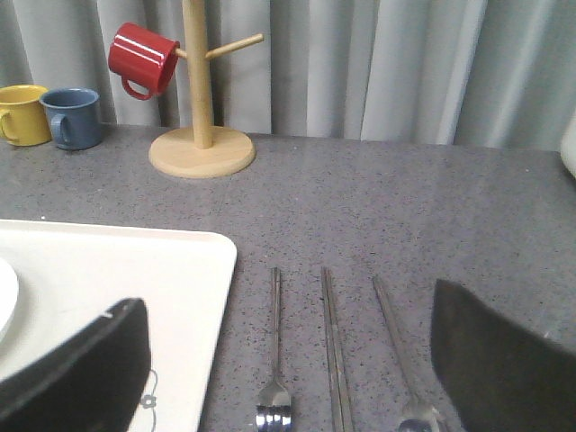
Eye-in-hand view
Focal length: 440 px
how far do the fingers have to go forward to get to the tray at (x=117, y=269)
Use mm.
280 mm more.

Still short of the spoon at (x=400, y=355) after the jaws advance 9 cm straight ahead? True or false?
true

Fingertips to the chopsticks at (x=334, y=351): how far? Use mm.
Looks like 263 mm.

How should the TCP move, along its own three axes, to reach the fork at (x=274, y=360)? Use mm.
Measured from the fingertips in the tool frame, the fork at (x=274, y=360) lies 13 mm to the left, 167 mm down and 188 mm forward.

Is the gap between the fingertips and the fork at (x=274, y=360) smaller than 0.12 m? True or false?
false

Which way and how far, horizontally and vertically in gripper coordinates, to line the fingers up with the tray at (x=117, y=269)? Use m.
The alignment correction needed for the tray at (x=117, y=269) in gripper coordinates is 0.17 m to the left and 0.14 m down.

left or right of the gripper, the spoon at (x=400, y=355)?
That's right.

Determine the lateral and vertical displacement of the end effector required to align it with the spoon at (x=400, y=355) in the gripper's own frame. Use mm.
It's 89 mm to the right and 168 mm down in the gripper's frame.

